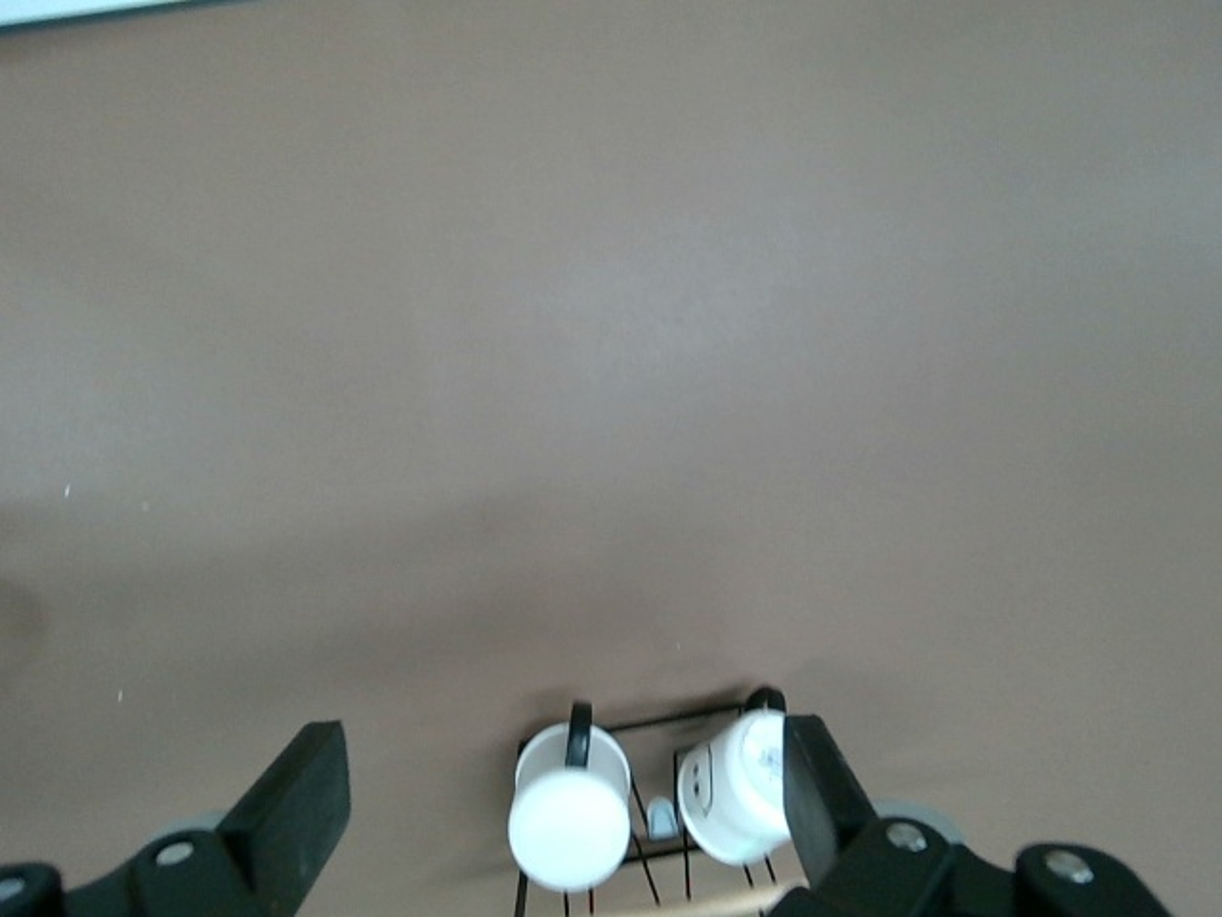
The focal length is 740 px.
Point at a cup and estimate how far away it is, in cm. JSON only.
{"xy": [569, 826], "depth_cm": 51.3}
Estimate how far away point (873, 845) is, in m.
0.103
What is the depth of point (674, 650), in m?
0.640
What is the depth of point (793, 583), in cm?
63.8
